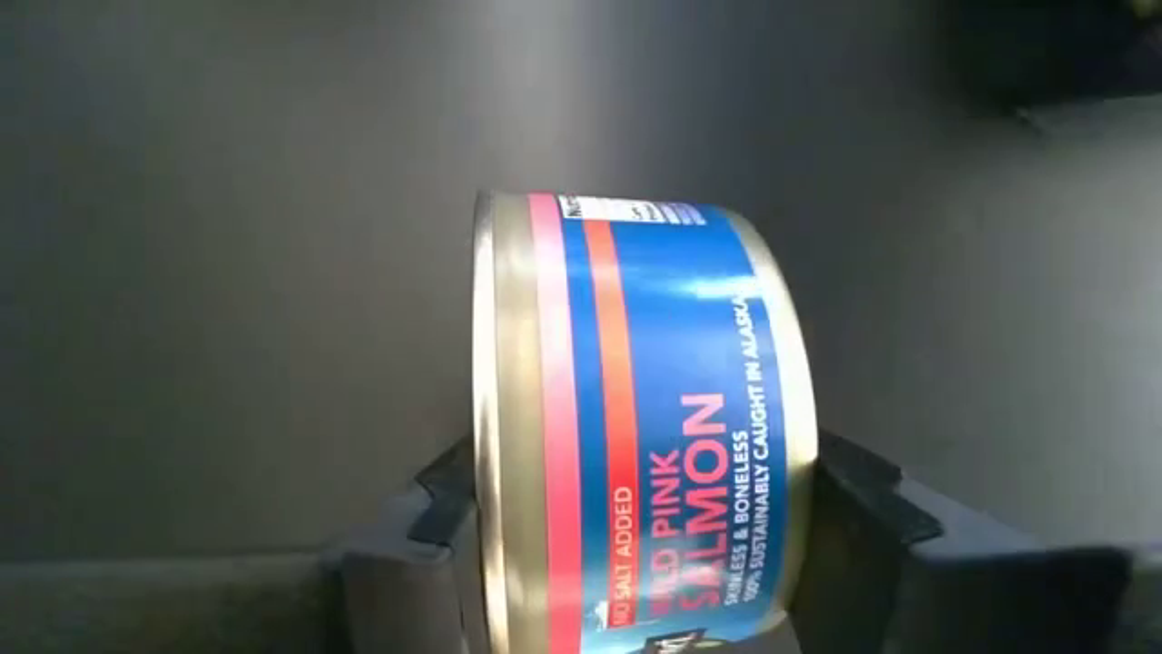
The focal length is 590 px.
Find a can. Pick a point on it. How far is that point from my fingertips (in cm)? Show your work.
Where the fingertips would meet: at (645, 429), depth ≈ 10.9 cm
Can: at (643, 398), depth ≈ 7.5 cm
Forward = object depth − fingertip depth = 7.5 − 10.9 = -3.4 cm
Right of the fingertips ≈ -0.4 cm
Down from the fingertips ≈ -1.0 cm
Distance = √(forward² + right² + down²) = √((-3.4)² + (-0.4)² + (-1.0)²) = 3.6 cm
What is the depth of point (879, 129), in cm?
15.8
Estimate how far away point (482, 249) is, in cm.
8.2
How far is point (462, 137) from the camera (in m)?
0.161
